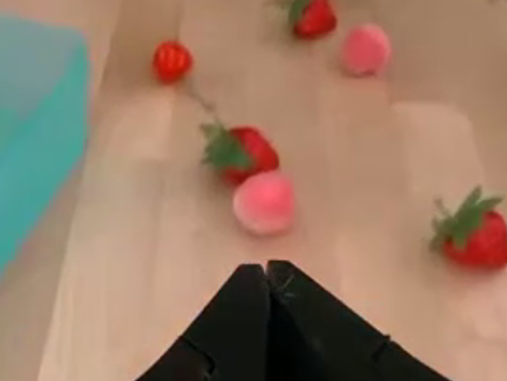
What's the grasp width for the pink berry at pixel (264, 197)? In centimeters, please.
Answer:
3.1 centimeters
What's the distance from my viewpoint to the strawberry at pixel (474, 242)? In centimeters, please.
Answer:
30.1 centimeters
